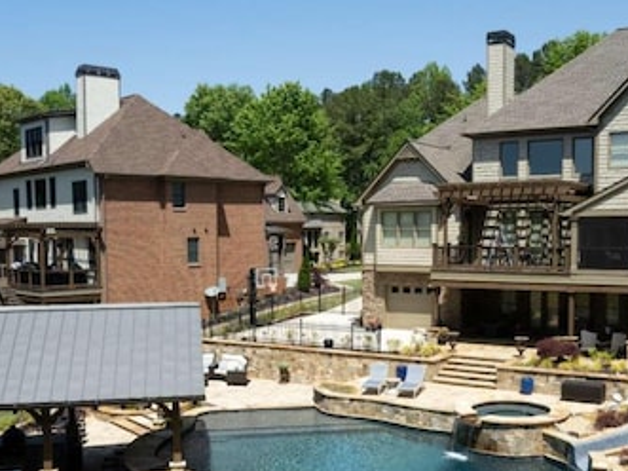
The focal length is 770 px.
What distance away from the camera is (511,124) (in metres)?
33.7

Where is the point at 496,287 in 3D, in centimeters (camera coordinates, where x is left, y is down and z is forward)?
(-766, 220, 3178)

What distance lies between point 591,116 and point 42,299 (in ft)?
83.3

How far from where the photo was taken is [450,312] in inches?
1374

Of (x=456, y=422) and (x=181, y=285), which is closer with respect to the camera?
(x=456, y=422)

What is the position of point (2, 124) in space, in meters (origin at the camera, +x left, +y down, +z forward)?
(28.54, -10.06, 72.83)

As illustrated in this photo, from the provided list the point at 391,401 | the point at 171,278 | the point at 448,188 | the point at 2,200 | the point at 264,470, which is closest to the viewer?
the point at 264,470

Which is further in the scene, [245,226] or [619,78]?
[245,226]

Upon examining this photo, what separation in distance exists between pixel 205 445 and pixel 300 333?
36.7 ft

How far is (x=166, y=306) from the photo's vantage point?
20290mm

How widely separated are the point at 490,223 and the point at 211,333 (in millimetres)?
13831

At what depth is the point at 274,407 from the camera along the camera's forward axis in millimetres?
27095

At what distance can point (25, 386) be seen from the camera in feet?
58.8

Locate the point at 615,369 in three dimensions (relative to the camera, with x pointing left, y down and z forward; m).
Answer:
(-10.47, 4.64, 25.87)

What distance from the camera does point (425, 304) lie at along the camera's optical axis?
1418 inches

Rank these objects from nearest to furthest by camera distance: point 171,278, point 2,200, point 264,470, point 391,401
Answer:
point 264,470 < point 391,401 < point 171,278 < point 2,200

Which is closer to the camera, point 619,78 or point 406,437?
point 406,437

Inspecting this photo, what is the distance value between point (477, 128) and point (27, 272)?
22.0 m

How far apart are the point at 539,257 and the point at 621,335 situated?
5.08m

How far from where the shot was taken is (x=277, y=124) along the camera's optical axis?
7172cm

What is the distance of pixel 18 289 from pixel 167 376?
2122 cm

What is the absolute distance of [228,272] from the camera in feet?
138

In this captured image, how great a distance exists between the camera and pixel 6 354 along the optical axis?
1881cm
